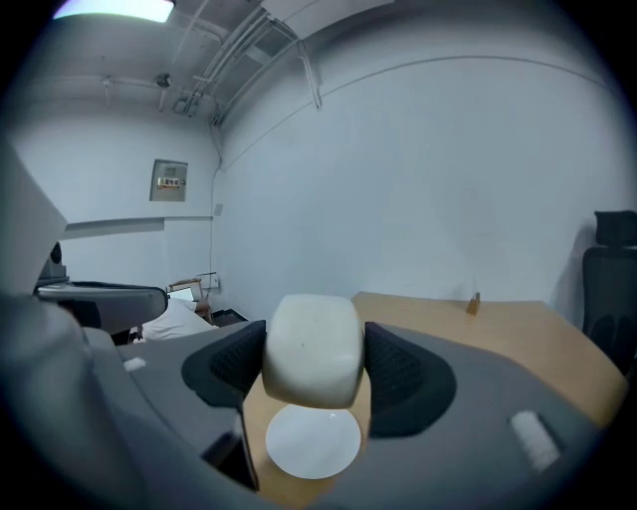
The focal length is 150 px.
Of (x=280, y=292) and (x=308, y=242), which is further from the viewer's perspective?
(x=280, y=292)

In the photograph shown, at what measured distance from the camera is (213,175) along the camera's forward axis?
1641mm

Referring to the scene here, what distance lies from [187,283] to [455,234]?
2.200 meters

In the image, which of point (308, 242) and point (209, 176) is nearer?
point (308, 242)

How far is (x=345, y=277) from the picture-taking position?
0.840m

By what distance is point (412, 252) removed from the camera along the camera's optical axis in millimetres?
626

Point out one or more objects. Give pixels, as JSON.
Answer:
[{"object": "cream-white rounded block", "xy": [311, 349]}, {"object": "round white plate", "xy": [313, 442]}, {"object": "table", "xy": [498, 339]}]

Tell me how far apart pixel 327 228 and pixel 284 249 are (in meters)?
0.405

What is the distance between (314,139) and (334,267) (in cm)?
82.6

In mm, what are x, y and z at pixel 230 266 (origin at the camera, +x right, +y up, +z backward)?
(-1068, -174, -1677)

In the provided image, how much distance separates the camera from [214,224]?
68.21 inches

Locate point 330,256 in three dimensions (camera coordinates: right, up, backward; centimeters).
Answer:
(7.3, -2.5, -88.1)

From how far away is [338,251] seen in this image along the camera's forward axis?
846 millimetres

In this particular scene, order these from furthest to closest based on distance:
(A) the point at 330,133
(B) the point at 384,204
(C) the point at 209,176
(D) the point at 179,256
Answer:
1. (C) the point at 209,176
2. (D) the point at 179,256
3. (A) the point at 330,133
4. (B) the point at 384,204

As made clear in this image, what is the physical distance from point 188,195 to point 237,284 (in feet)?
4.095

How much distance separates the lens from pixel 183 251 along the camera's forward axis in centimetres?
145.4

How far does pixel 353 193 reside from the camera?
2.479 ft

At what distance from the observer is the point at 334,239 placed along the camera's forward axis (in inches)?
33.62
